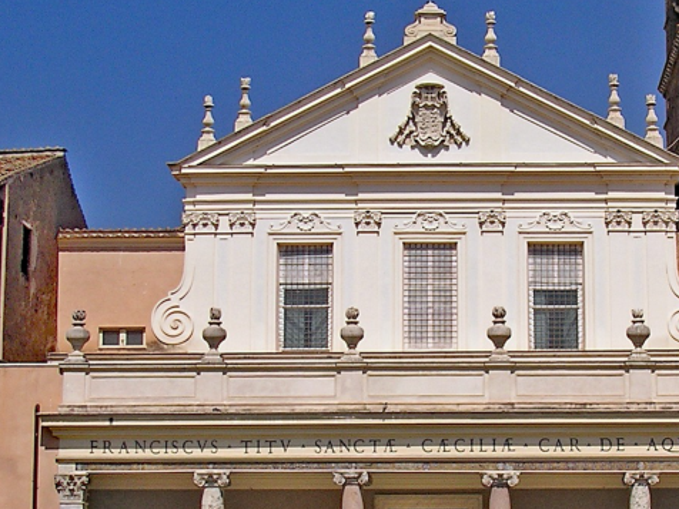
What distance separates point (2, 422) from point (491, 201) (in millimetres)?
10564

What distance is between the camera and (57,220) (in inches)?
1511

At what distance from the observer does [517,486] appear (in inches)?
1248

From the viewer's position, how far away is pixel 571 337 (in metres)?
34.0

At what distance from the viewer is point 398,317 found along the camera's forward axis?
1334 inches

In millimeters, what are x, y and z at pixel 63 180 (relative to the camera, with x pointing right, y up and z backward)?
(-6287, 1690, -39017)

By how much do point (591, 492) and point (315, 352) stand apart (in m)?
5.99

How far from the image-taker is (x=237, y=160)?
34.8 meters

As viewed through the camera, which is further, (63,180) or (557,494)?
(63,180)

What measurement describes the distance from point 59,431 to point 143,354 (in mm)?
3391

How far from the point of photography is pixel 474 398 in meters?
30.3

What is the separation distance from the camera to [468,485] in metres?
32.3

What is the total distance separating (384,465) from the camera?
30144 mm

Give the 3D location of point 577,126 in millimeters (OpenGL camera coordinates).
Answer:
(4848, 2624, -34466)

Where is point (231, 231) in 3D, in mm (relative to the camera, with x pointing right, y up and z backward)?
(-2187, 463, -34617)

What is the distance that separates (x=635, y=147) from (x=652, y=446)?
7067mm

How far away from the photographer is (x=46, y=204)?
37.4 meters

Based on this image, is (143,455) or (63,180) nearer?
(143,455)

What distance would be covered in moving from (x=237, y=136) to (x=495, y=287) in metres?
6.09

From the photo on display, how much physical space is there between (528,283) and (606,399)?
452 cm

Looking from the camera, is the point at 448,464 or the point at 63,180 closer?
the point at 448,464
